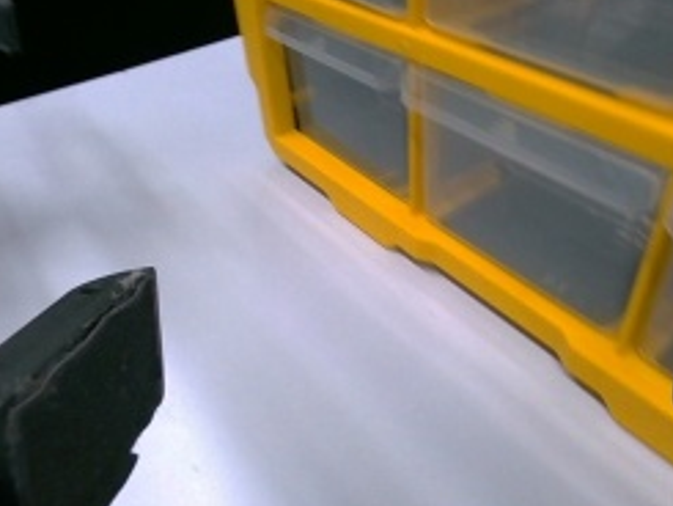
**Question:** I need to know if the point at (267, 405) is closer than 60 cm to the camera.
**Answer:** yes

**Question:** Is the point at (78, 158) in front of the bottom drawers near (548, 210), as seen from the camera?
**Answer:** no

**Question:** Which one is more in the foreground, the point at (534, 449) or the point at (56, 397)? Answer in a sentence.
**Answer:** Comparing the point at (534, 449) and the point at (56, 397), the smaller distance from the camera belongs to the point at (56, 397).

